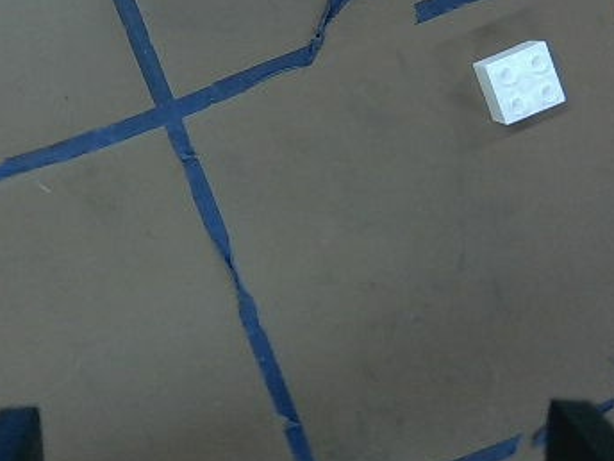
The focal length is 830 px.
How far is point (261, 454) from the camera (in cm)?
44.3
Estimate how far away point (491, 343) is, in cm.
43.9
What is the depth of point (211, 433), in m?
0.440
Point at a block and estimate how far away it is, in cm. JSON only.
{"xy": [520, 81], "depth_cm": 40.3}
